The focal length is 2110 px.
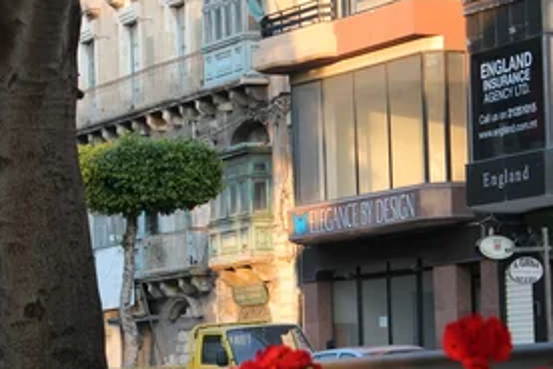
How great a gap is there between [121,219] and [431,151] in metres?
15.5

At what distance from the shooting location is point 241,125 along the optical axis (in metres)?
48.9

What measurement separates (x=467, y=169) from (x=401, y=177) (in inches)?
95.8

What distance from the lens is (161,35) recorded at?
53.6 metres

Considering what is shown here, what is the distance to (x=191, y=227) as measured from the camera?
51238mm

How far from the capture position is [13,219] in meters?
11.2

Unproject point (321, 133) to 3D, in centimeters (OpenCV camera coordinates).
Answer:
(94, -106, 4410)

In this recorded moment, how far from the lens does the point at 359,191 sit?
43.0 m

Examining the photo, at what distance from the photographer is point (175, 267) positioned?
168ft

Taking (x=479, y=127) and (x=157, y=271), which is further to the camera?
(x=157, y=271)

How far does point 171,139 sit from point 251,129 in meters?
1.90

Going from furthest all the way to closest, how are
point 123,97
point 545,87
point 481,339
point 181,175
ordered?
point 123,97, point 181,175, point 545,87, point 481,339

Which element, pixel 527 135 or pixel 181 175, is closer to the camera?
pixel 527 135

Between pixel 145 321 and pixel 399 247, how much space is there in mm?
11781

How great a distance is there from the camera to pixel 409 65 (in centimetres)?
4132

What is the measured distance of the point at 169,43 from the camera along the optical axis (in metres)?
53.3

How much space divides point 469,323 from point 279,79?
40.6 metres

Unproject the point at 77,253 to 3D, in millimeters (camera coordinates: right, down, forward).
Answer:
(-1070, 370, 11300)

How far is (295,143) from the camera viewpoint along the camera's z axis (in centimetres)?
4535

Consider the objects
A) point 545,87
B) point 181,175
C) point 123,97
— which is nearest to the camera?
point 545,87

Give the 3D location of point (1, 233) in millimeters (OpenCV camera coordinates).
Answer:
(-1475, 262, 11253)

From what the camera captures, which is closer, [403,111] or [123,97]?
[403,111]

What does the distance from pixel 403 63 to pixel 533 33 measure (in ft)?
13.2
